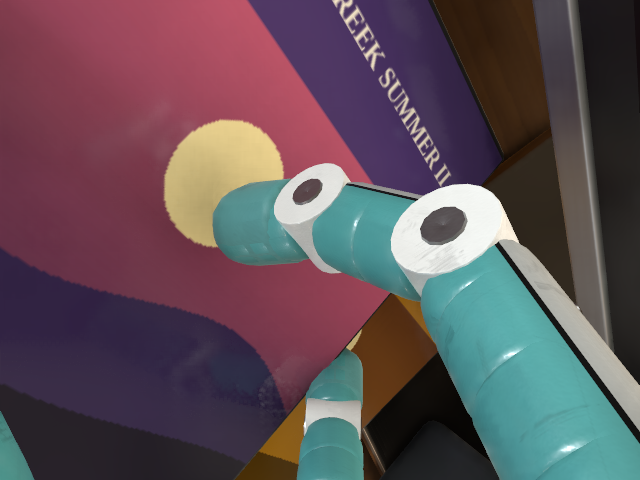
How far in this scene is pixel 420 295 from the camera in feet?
0.29

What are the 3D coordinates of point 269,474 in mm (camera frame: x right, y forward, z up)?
(-24, 265, -110)

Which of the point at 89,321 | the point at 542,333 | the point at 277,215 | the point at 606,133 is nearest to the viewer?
the point at 542,333

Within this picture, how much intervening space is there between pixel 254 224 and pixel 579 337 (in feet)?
0.22

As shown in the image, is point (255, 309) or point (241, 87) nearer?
point (241, 87)

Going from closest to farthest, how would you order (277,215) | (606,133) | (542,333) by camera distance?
(542,333)
(277,215)
(606,133)

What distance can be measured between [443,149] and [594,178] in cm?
4.5

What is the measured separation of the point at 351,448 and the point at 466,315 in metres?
0.09

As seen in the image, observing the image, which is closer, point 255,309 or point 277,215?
point 277,215

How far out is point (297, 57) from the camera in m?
0.14

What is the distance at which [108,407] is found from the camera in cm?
14.1

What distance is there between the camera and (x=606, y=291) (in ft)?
0.63

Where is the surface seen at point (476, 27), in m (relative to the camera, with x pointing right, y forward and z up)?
(0.077, 0.278, 0.104)

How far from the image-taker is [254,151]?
0.470 feet

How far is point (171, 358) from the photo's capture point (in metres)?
0.15

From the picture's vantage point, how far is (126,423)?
0.14 m

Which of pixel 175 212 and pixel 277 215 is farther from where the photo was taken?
pixel 175 212

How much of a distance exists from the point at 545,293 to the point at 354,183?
0.149ft

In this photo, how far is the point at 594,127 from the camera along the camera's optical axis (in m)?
0.16

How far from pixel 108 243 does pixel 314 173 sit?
0.171 feet

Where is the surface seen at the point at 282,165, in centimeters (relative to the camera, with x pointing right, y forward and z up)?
(-1.0, 14.9, 2.0)

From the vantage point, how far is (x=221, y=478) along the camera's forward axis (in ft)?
0.55

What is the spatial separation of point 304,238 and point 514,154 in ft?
0.79
